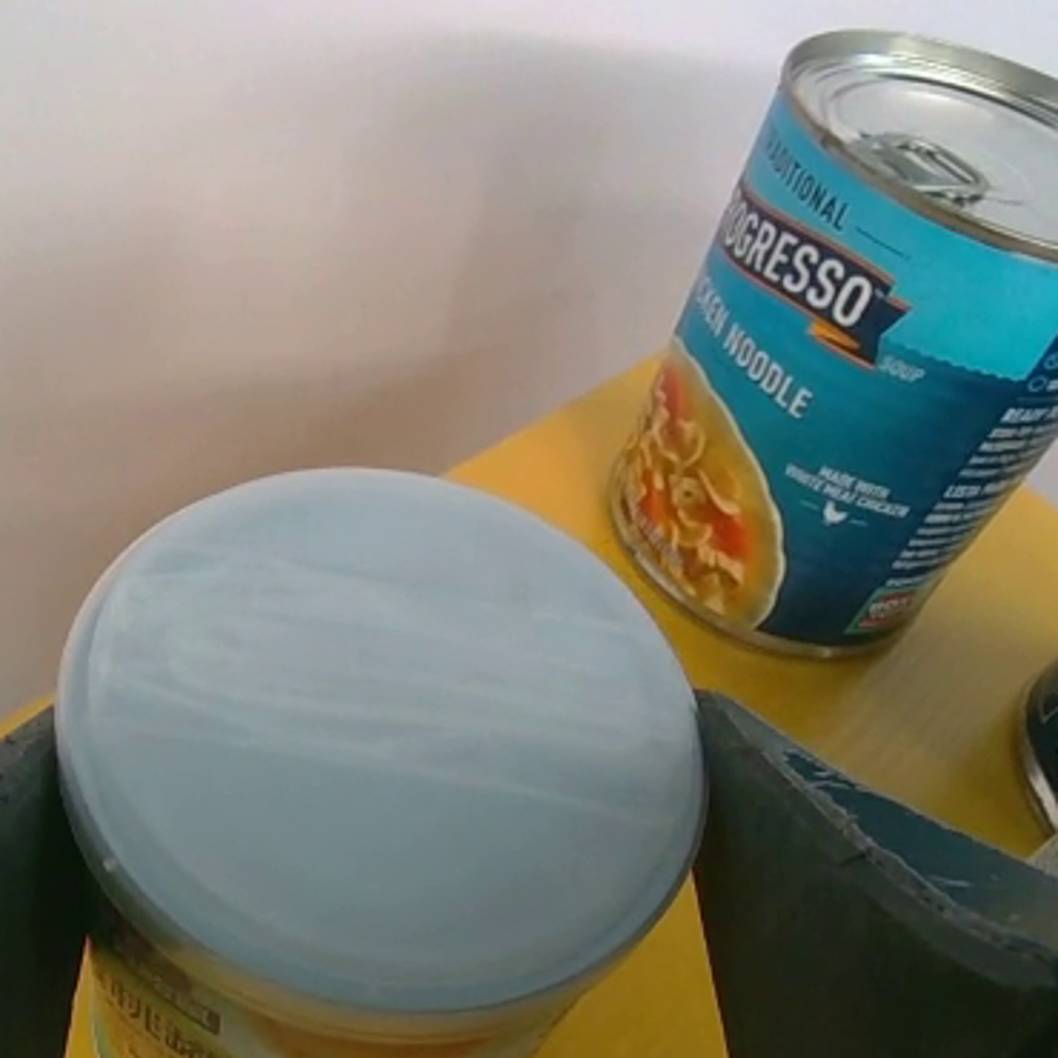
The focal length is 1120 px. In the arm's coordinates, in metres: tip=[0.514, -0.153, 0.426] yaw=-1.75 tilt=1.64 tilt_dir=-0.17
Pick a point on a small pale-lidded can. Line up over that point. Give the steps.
Small pale-lidded can: at (387, 787)
Where the gripper would land: (395, 727)
Offset right in the picture ≈ -0.005 m
Offset up in the picture ≈ -0.023 m
Picture right, in the arm's axes = (cos(yaw), sin(yaw)) = (cos(-1.75), sin(-1.75)) = (-0.178, -0.984)
Picture up, in the arm's axes = (-sin(yaw), cos(yaw)) = (0.984, -0.178)
Move = offset right × picture right + offset up × picture up = -0.005 × (-0.178, -0.984) + (-0.023) × (0.984, -0.178) = (-0.022, 0.009) m
New position = tip + move = (0.514, -0.153) + (-0.022, 0.009) = (0.492, -0.144) m
Distance to move = √((-0.022)² + 0.009²) = 0.024 m
Lined up already (within 0.02 m)? 0.024 ≥ 0.02, so no
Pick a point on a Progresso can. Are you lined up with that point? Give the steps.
Progresso can: at (947, 241)
Where the gripper would land: (395, 727)
Offset right in the picture ≈ 0.087 m
Offset up in the picture ≈ 0.081 m
Picture right, in the arm's axes = (cos(yaw), sin(yaw)) = (cos(-1.75), sin(-1.75)) = (-0.178, -0.984)
Picture up, in the arm's axes = (-sin(yaw), cos(yaw)) = (0.984, -0.178)
Move = offset right × picture right + offset up × picture up = 0.087 × (-0.178, -0.984) + 0.081 × (0.984, -0.178) = (0.064, -0.100) m
New position = tip + move = (0.514, -0.153) + (0.064, -0.100) = (0.578, -0.253) m
Distance to move = √(0.064² + (-0.100)²) = 0.119 m
Lined up (within 0.02 m)? 0.119 ≥ 0.02, so no
